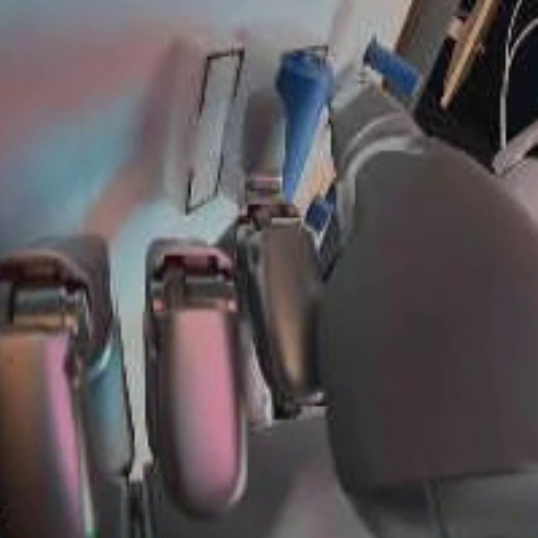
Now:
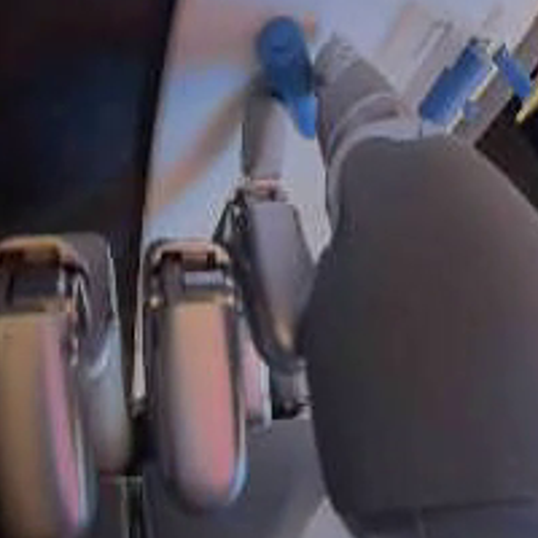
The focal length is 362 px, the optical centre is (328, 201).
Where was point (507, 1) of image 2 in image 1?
out of view
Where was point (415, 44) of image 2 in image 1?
[194, 99]
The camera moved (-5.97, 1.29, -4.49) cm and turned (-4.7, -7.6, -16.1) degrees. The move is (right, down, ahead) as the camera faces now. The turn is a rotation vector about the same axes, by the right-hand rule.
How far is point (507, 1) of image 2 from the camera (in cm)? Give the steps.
In image 1: out of view, so can't triangulate
Estimated depth ≈ 24.1 cm
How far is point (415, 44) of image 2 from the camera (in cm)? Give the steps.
In image 1: (194, 99)
Lens distortion: too large to triangulate
Estimated depth ≈ 16.1 cm
